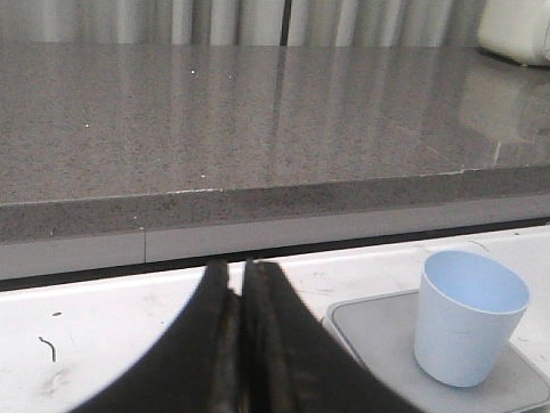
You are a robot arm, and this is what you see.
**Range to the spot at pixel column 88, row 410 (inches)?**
2.6 in.

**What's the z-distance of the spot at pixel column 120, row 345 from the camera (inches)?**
Depth: 19.6 in.

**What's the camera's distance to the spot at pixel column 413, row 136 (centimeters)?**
Estimated at 76.4 cm.

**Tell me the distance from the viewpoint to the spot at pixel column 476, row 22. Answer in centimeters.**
The depth is 134.3 cm.

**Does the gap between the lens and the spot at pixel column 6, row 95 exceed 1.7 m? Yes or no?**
No.

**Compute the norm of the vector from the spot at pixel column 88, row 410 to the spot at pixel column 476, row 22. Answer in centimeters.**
Just about 144.7 cm.

